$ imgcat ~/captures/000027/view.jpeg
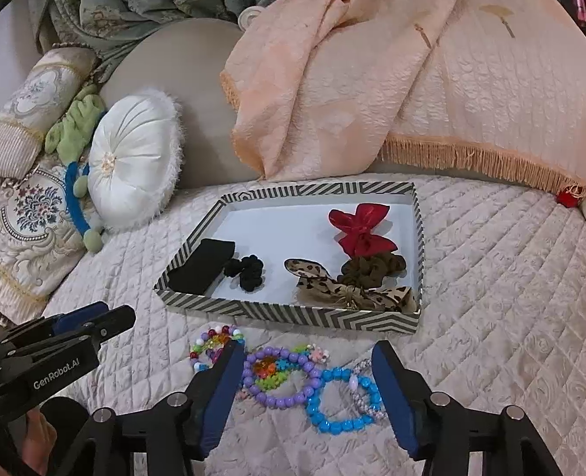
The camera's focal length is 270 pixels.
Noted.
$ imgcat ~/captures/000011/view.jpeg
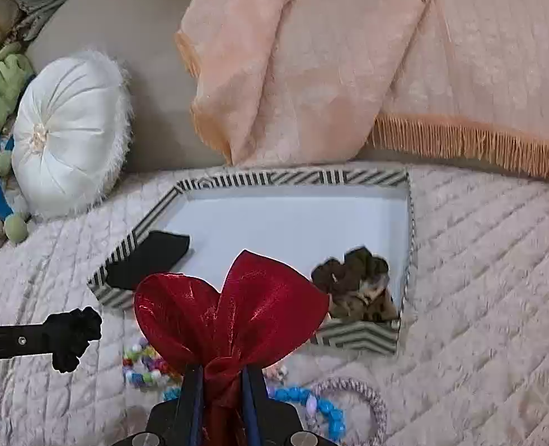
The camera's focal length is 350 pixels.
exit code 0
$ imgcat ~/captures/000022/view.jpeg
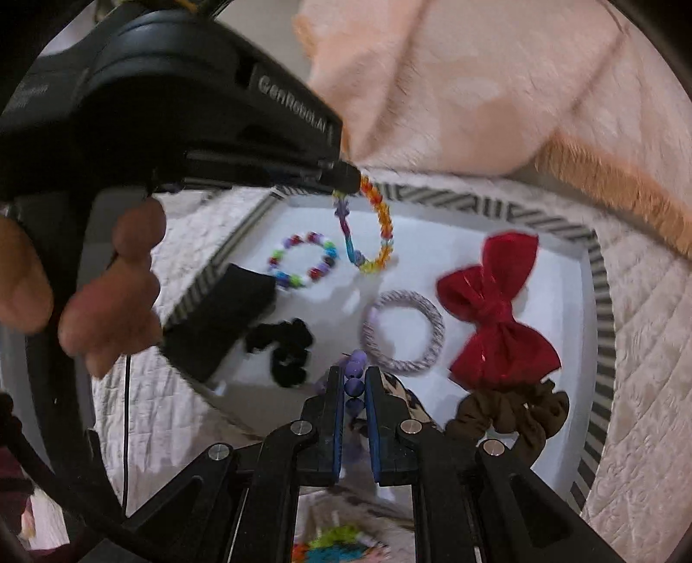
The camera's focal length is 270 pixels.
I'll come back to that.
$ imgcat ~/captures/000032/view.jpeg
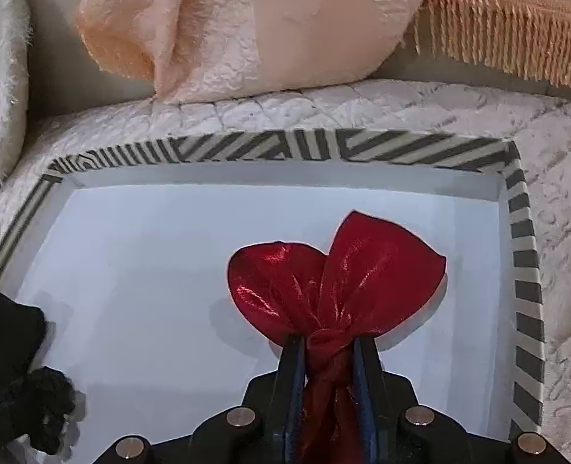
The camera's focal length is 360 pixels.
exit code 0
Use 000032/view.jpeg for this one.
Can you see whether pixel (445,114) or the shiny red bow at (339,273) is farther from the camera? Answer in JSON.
{"answer": "pixel (445,114)"}

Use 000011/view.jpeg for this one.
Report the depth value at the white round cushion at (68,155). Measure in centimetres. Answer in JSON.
{"answer_cm": 58}

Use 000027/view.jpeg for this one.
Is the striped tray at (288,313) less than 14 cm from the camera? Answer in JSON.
{"answer": false}

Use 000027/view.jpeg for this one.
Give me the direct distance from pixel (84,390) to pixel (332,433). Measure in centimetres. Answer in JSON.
{"answer_cm": 36}

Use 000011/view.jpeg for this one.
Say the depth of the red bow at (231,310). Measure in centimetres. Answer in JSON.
{"answer_cm": 12}

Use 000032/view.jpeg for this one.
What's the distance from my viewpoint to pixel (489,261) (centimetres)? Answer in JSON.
{"answer_cm": 14}

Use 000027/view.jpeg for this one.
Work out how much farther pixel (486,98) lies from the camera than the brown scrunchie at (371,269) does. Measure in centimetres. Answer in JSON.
{"answer_cm": 4}

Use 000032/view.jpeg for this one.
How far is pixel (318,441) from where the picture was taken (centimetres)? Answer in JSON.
{"answer_cm": 10}

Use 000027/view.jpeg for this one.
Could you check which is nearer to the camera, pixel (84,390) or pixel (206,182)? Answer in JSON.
{"answer": "pixel (84,390)"}

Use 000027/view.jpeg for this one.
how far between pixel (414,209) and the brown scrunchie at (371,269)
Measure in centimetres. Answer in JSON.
{"answer_cm": 13}

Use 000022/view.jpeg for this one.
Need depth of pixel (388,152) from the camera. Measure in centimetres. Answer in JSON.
{"answer_cm": 30}

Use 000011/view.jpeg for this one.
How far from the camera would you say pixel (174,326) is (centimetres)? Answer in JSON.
{"answer_cm": 12}

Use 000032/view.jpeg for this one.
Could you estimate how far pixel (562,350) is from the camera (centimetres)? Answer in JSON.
{"answer_cm": 11}

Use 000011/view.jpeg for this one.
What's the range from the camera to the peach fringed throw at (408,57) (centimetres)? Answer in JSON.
{"answer_cm": 39}

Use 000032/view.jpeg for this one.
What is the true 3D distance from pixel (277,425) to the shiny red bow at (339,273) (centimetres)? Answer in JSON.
{"answer_cm": 6}

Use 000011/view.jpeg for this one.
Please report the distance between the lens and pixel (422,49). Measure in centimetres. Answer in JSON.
{"answer_cm": 38}

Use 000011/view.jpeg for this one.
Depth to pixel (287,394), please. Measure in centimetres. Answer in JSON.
{"answer_cm": 22}

